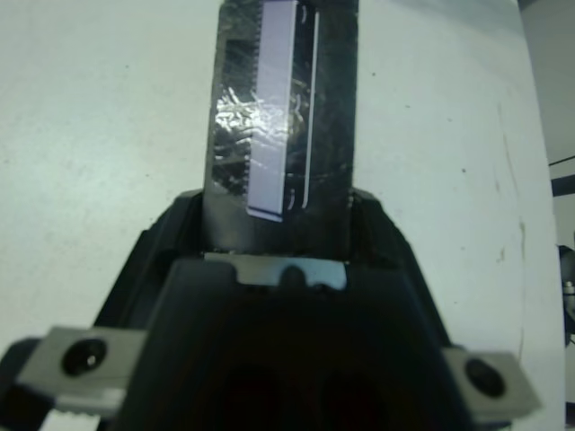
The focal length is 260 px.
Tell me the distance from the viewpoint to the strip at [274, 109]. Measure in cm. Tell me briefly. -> Around 10.0 cm.
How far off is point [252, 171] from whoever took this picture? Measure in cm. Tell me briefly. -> 9.7 cm.
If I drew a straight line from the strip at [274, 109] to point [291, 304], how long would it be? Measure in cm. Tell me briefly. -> About 7.6 cm apart.
